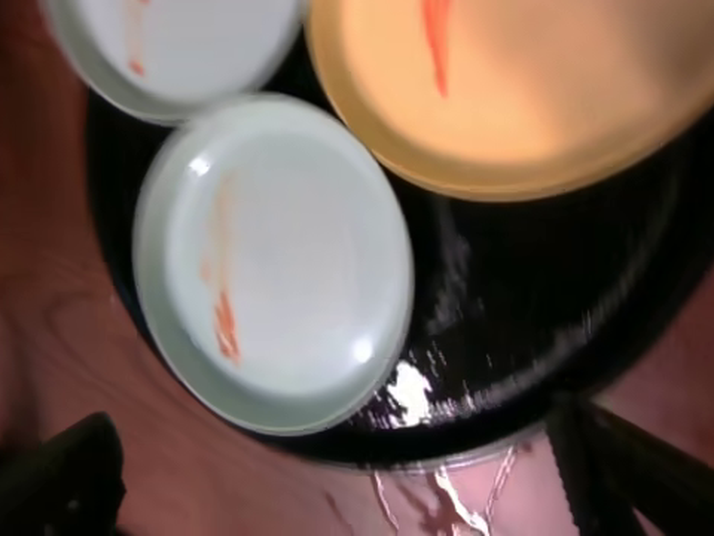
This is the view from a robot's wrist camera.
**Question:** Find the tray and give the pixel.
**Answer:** (595,298)

